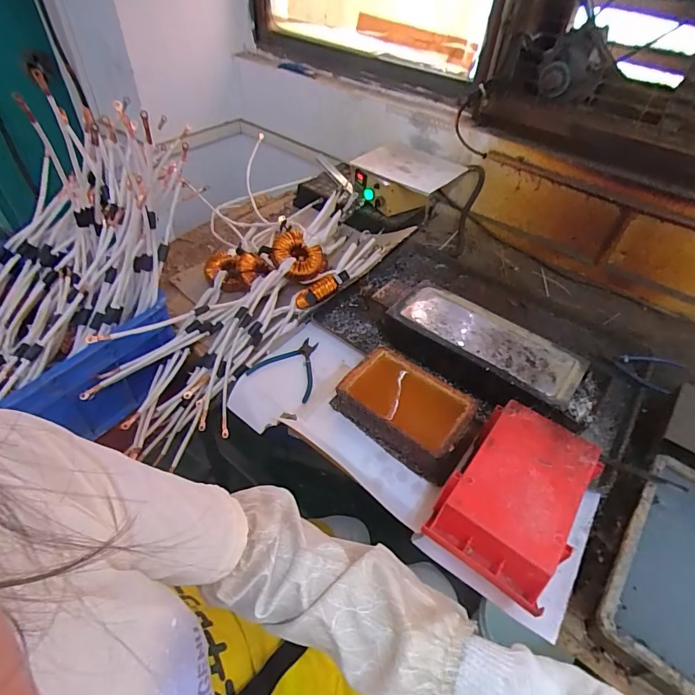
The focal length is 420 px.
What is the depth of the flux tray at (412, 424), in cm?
69.4
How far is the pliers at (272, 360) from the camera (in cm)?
78.9
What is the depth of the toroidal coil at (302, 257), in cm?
92.5
